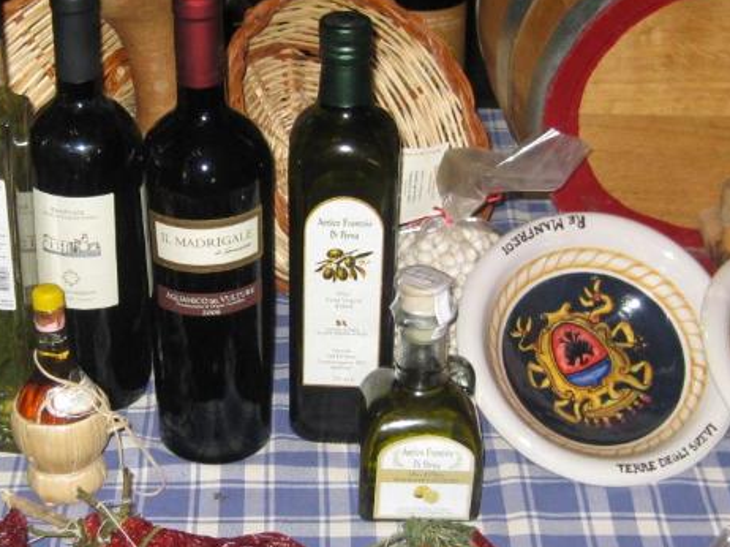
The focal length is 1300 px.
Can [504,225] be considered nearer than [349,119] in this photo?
No

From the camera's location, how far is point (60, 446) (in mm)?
1156

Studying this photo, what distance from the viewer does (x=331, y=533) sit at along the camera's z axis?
1.19 metres

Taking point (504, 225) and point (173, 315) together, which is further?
point (504, 225)

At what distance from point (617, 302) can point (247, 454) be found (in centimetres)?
40

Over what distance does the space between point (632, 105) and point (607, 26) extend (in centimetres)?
11

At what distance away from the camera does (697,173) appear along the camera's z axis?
5.25 feet

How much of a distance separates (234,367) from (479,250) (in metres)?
0.35

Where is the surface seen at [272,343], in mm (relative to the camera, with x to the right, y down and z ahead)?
(-92, 70, 1290)

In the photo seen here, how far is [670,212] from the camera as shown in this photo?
162cm

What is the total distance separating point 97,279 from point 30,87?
0.35m

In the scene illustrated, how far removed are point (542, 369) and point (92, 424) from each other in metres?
0.45

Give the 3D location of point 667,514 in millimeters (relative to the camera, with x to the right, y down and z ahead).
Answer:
(282, 227, 1251)

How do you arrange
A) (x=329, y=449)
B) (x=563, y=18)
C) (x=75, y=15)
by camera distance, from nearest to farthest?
(x=75, y=15)
(x=329, y=449)
(x=563, y=18)

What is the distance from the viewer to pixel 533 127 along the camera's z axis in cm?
158

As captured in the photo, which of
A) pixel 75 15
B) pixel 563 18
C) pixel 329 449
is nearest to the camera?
pixel 75 15

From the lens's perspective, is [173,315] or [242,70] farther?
[242,70]

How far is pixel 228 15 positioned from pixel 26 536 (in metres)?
2.27

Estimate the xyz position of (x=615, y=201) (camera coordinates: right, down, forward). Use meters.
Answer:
(0.29, -0.08, 1.59)

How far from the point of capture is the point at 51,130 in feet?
3.78

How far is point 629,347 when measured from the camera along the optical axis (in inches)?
52.5

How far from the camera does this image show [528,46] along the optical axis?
5.41ft

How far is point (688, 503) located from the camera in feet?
4.17
